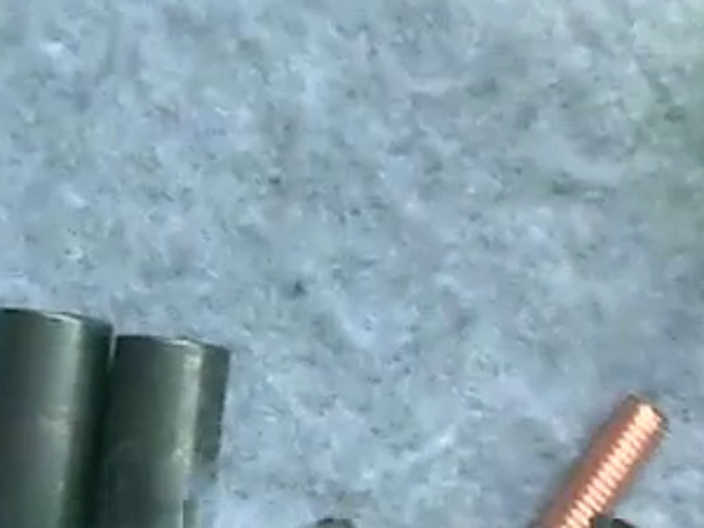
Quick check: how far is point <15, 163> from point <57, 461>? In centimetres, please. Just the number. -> 5.2
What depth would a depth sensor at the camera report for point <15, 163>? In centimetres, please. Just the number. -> 18.2
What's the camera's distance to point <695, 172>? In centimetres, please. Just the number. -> 17.8
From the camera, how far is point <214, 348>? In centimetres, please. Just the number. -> 16.5
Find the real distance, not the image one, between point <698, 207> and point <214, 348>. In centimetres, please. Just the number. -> 8.4
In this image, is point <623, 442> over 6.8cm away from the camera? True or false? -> True
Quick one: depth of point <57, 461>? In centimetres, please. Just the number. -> 16.1
